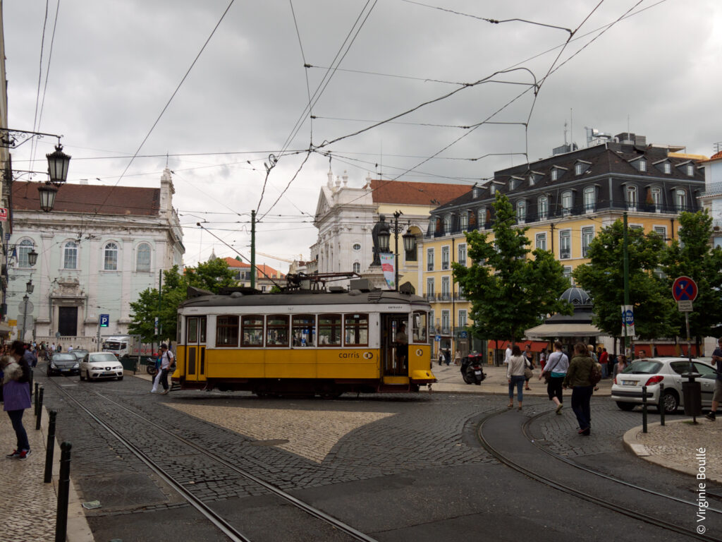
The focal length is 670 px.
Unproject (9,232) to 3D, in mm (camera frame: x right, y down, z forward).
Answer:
(-27120, -2965, 51500)

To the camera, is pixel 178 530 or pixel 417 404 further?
pixel 417 404

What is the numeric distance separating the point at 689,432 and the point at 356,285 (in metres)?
10.6

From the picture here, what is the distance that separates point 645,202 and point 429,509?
49.0m

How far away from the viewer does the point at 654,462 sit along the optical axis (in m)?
9.07

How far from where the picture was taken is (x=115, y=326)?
74.4m

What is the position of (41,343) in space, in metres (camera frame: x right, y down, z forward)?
(-32.47, 7.36, 67.94)

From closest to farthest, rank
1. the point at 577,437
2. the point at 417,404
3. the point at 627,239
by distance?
the point at 577,437
the point at 417,404
the point at 627,239

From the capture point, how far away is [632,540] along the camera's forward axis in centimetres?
571

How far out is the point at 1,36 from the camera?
78.9 feet

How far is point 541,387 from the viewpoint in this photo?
86.3 feet

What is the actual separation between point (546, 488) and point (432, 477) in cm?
141

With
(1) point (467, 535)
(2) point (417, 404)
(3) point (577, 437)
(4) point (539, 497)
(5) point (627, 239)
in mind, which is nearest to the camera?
(1) point (467, 535)

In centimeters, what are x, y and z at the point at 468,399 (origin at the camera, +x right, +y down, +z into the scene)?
(321, 385, 1995)

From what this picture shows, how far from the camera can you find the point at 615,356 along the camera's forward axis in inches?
1176

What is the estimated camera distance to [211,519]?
6578 mm

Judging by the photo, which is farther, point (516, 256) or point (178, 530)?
point (516, 256)

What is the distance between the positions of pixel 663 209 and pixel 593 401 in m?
35.7

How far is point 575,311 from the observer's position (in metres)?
35.9

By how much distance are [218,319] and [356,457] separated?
11679 millimetres

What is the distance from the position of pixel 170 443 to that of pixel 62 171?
6.47 m

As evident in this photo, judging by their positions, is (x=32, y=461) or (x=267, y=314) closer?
(x=32, y=461)

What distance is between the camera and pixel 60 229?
7275 cm
